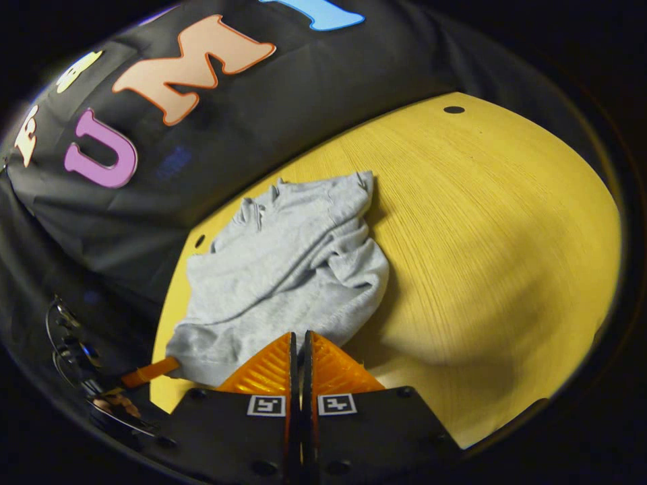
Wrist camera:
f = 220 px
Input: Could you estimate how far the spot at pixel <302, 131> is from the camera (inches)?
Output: 18.1 inches
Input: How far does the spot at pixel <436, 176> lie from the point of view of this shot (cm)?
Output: 28.5 centimeters
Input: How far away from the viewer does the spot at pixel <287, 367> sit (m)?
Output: 0.094 meters
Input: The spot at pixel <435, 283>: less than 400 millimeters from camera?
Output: Yes
